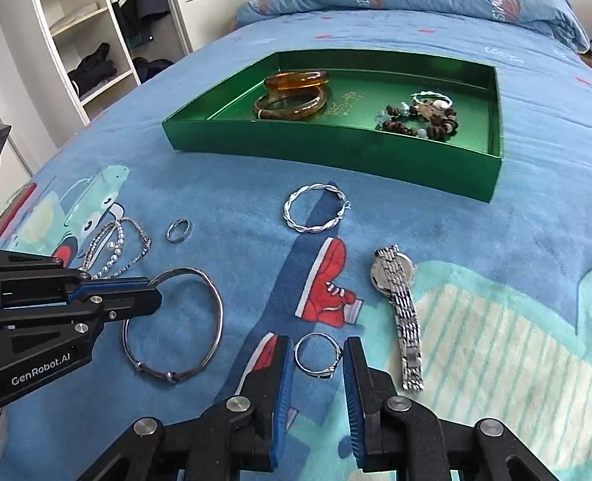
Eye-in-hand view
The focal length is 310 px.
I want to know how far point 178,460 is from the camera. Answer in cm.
approximately 6.0 centimeters
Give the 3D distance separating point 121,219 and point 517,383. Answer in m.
approximately 0.316 meters
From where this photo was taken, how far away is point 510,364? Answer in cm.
approximately 10.6 centimeters
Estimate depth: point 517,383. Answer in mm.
approximately 99 millimeters
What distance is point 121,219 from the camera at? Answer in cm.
approximately 25.4 centimeters
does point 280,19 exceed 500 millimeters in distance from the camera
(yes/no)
yes
